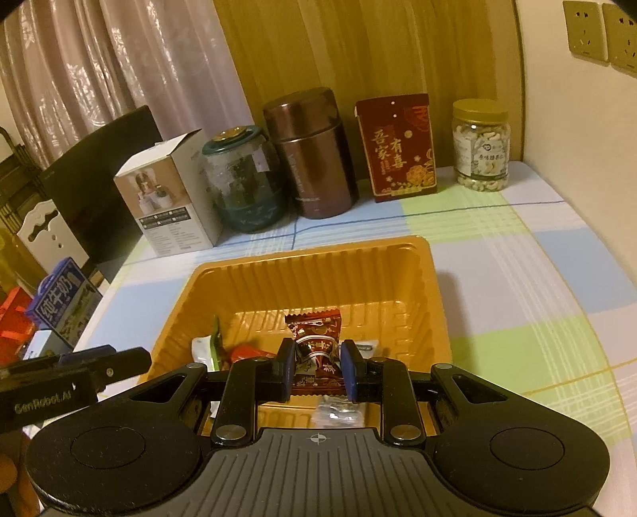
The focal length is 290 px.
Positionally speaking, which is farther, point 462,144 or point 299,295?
point 462,144

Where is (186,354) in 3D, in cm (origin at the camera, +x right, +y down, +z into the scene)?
(-14.1, 8.5, 29.2)

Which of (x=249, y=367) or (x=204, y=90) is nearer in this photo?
(x=249, y=367)

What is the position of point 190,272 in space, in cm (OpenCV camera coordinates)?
(-20.8, -0.6, 45.4)

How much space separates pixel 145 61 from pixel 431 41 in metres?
1.356

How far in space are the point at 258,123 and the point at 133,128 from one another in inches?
19.18

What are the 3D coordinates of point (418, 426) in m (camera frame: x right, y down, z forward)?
(0.023, 0.035, 0.059)

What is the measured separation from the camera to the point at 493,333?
254 millimetres

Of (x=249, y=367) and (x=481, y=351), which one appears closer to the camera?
(x=249, y=367)

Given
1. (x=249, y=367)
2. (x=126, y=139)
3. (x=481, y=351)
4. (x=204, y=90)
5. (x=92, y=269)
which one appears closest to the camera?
(x=249, y=367)

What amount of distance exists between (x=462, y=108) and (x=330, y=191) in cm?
24.9

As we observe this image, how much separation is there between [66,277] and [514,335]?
1046 mm

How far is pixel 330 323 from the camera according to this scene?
151 millimetres

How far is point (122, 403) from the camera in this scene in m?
0.058

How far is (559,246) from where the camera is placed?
0.986 feet

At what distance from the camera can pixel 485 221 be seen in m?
0.371

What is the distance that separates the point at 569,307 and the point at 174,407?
35.8 cm

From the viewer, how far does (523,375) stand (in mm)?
213

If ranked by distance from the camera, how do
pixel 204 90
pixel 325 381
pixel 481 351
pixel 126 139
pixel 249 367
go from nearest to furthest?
pixel 249 367, pixel 325 381, pixel 481 351, pixel 126 139, pixel 204 90

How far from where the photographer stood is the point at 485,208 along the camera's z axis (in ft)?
1.284

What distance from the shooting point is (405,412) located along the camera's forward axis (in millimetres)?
65

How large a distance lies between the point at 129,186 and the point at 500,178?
0.606 meters

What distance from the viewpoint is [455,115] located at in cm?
38.4
